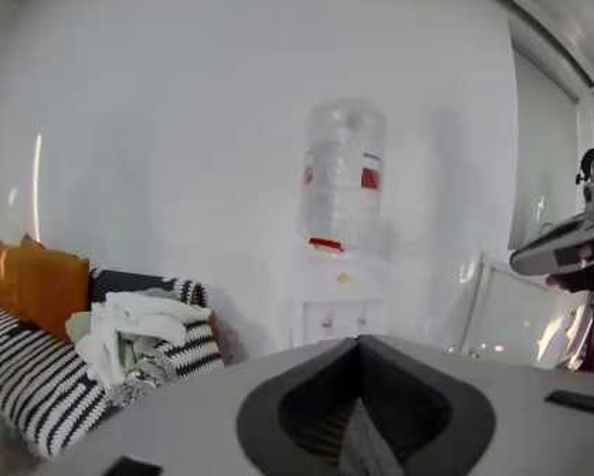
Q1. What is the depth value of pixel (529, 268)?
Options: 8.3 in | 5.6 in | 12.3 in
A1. 5.6 in

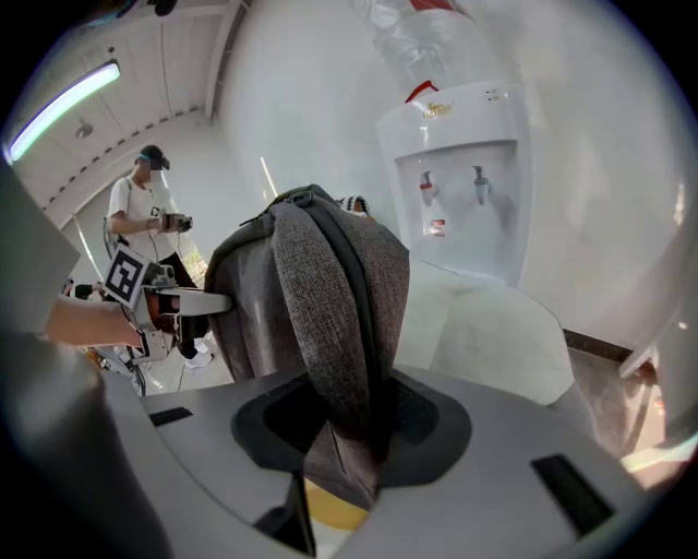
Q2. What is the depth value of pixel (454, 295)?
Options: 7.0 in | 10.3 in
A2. 10.3 in

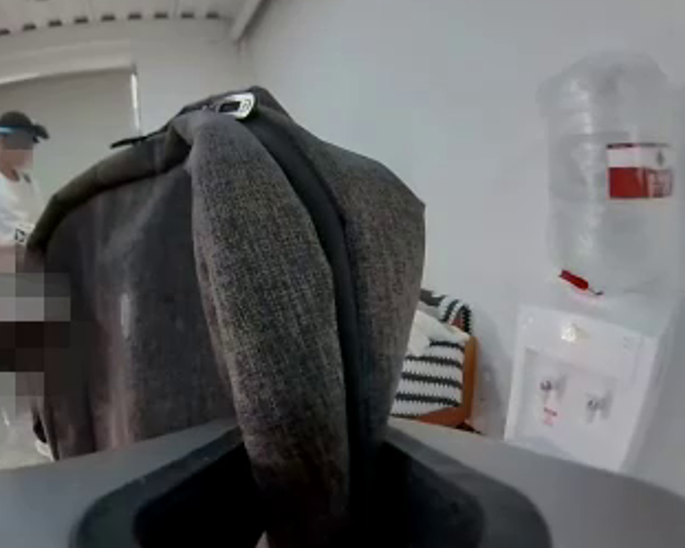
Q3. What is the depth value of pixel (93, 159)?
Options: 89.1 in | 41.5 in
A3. 89.1 in

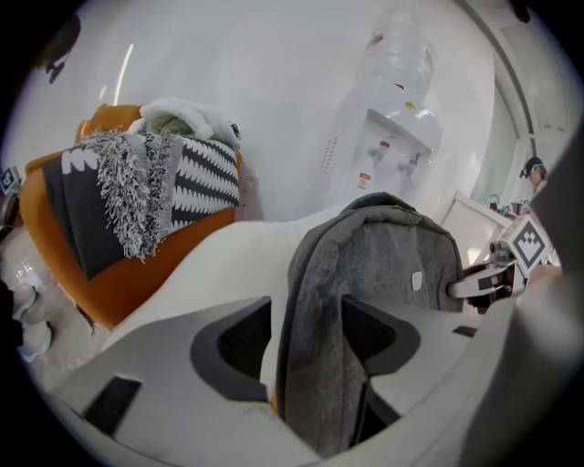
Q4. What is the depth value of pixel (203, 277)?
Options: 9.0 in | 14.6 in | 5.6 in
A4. 5.6 in

